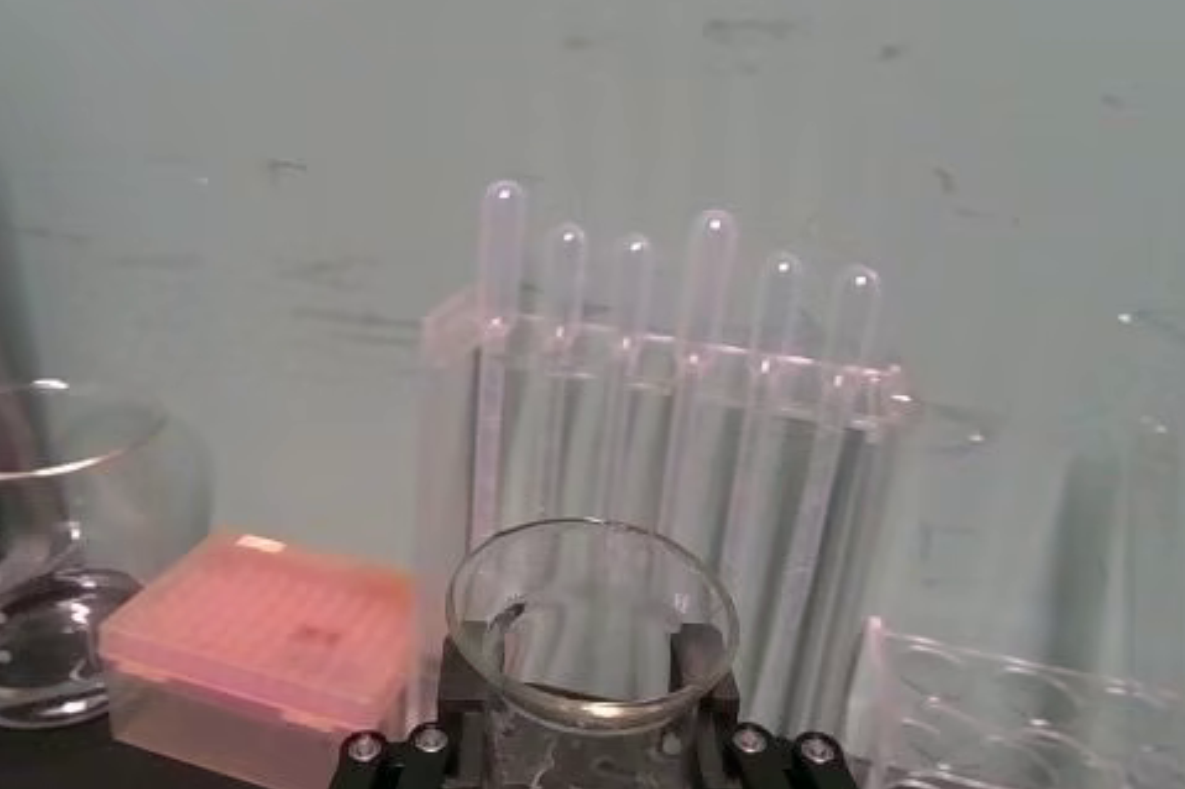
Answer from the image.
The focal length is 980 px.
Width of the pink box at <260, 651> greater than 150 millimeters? no
